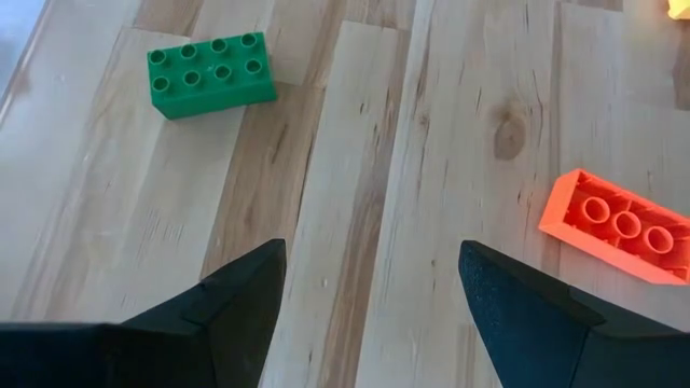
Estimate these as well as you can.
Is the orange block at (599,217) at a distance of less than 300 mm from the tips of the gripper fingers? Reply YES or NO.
YES
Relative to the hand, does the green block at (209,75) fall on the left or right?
left
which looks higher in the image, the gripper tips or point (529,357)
the gripper tips
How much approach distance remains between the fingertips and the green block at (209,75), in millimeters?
~97 mm
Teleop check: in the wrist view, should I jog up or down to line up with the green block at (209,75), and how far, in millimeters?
up by 53 mm
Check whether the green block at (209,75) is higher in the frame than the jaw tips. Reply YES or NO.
YES
